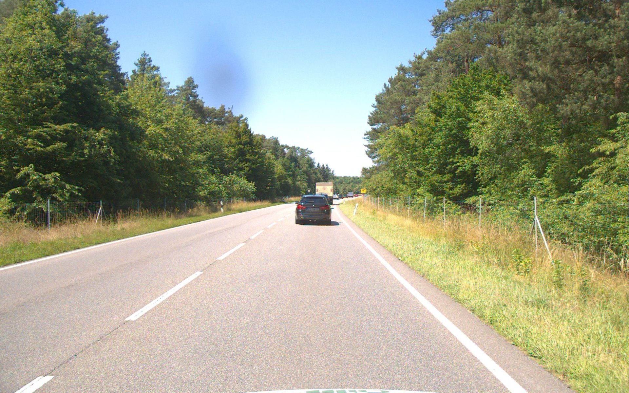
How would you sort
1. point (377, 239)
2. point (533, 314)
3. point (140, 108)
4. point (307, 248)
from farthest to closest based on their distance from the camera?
point (140, 108) > point (377, 239) > point (307, 248) > point (533, 314)

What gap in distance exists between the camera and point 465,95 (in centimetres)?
3739

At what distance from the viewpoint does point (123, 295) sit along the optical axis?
26.2ft

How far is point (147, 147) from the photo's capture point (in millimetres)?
36324

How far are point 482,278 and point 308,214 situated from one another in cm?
1739

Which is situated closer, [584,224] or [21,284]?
[21,284]

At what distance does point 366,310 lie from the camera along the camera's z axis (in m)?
7.13

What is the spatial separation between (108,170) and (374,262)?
72.1ft

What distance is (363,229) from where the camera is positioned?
78.0 ft

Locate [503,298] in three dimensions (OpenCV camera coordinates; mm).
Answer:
(2475, 1348, 7130)

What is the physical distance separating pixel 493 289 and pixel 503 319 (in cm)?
143

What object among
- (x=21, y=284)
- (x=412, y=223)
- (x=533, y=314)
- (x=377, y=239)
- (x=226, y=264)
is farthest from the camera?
(x=412, y=223)

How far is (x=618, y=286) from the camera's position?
25.1 ft

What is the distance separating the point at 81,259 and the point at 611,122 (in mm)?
16354

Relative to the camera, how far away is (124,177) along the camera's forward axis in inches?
1343

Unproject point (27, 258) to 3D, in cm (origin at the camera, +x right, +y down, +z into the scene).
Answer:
(-664, 140, 1201)

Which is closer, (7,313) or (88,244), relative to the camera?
(7,313)

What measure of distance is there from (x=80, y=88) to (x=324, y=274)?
938 inches

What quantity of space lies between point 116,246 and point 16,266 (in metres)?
4.18

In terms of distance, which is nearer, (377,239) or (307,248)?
(307,248)

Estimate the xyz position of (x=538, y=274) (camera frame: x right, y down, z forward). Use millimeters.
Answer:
(4109, 1453, 9913)

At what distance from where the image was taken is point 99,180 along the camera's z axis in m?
29.4

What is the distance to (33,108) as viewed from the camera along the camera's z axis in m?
28.3
